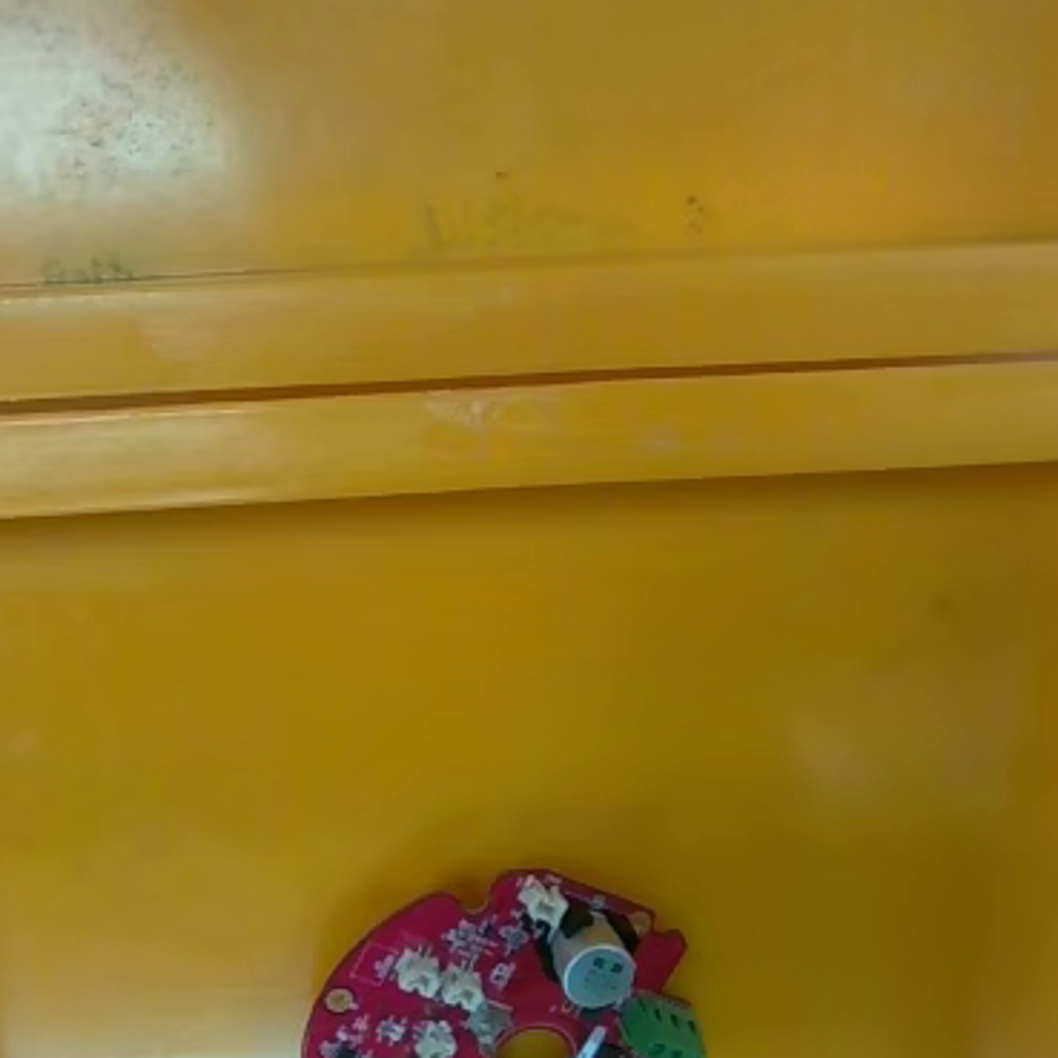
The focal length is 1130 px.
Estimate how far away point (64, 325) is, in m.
0.160
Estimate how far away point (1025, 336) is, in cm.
16.5
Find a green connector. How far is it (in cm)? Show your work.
Position in the image: (652, 1027)
Opposite edges: (621, 1019), (701, 1042)
Apparent size = sqrt((701 - 621)**2 + (1042 - 1019)**2) = 83 px
Actual size ~ 1.9 cm
Depth = focal length * actual size / apparent size = 1130 * 1.9 / 83 = 25.9 cm
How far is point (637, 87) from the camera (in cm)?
21.2
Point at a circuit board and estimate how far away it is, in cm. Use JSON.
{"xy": [414, 1039], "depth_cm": 25.3}
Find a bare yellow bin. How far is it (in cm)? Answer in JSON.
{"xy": [242, 391], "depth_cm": 16.4}
